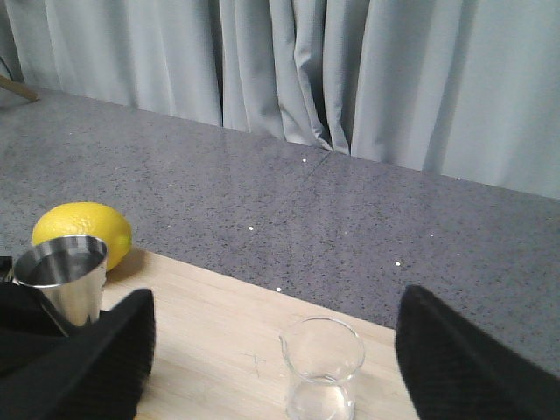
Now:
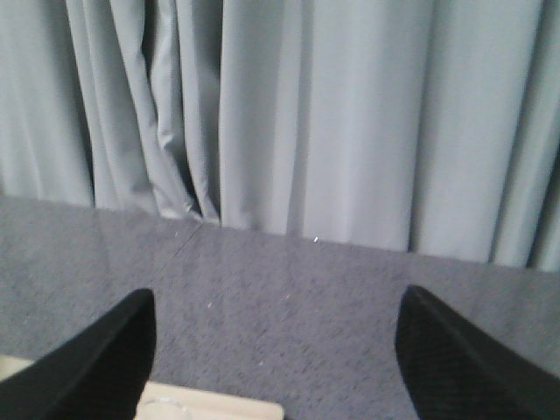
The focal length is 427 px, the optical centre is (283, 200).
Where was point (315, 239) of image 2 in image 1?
[458, 178]
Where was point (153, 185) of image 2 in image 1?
[282, 109]
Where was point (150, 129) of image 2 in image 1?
[287, 46]
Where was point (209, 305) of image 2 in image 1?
[345, 233]
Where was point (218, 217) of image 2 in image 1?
[347, 146]
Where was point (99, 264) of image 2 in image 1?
[232, 181]
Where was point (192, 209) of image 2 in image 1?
[320, 136]
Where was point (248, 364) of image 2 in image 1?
[395, 297]
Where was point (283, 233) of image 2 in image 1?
[420, 168]
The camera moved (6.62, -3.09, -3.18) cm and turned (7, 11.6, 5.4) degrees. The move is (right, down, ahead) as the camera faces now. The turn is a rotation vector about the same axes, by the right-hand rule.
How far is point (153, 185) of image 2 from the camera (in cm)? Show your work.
Match in image 1: (282, 109)
Lens distortion: small
Without the rotation = (282, 109) rotated by (-7, -11.6, -5.4) degrees = (189, 166)
Parallax in x = 189 - 153 = 36 px
Pixels from centre = 189 - 283 = -94 px
Depth = (focal length * move right - pixels from centre * move ahead) / parallax = (427 * 6.62 - (-94) * (-3.18)) / 36 = (2826.74 - 298.92) / 36 = 2527.82 / 36 = 70.2 cm
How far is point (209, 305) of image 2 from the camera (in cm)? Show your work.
Match in image 1: (345, 233)
Lens distortion: small
Without the rotation = (345, 233) rotated by (-7, -11.6, -5.4) degrees = (264, 284)
Parallax in x = 264 - 209 = 55 px
Pixels from centre = 264 - 283 = -19 px
Depth = (focal length * move right - pixels from centre * move ahead) / parallax = (427 * 6.62 - (-19) * (-3.18)) / 55 = (2826.74 - 60.42) / 55 = 2766.32 / 55 = 50.3 cm
